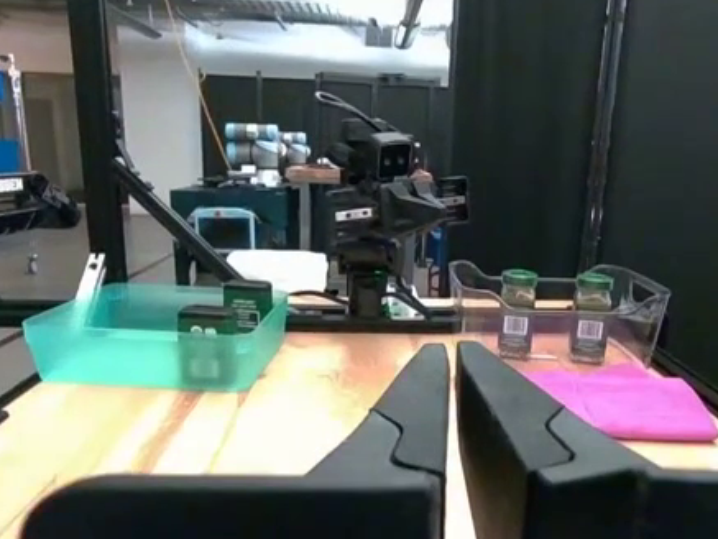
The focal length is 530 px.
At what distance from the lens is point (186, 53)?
15.211 ft

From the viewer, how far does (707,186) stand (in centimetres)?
126.9

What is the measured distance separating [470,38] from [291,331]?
3.843 ft

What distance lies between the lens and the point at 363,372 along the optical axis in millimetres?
635

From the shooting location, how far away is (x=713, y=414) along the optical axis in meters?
0.523

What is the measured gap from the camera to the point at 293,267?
90.98 inches

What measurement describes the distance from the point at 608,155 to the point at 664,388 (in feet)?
3.076

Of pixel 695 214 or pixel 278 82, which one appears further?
pixel 278 82

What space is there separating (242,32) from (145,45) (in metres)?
0.811

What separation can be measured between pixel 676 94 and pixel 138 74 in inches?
176.76

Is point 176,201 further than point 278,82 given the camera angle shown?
No

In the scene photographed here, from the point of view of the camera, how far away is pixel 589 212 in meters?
1.362

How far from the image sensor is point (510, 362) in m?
0.662

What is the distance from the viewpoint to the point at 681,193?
128.6cm

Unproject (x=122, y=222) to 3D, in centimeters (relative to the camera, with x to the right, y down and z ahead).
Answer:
(-32.4, -6.4, 75.6)

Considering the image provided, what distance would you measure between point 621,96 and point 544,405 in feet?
4.690

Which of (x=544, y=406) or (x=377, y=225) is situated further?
(x=377, y=225)

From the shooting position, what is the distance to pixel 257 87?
14.263ft

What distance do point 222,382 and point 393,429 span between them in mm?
541

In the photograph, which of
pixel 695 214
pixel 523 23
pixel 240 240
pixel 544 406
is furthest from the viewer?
pixel 240 240

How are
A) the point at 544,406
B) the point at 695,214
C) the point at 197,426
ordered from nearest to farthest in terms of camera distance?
the point at 544,406, the point at 197,426, the point at 695,214

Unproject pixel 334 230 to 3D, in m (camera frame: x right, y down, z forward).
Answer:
(-0.027, -0.044, 0.616)

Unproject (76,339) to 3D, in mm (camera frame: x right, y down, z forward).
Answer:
(-300, 75, 586)
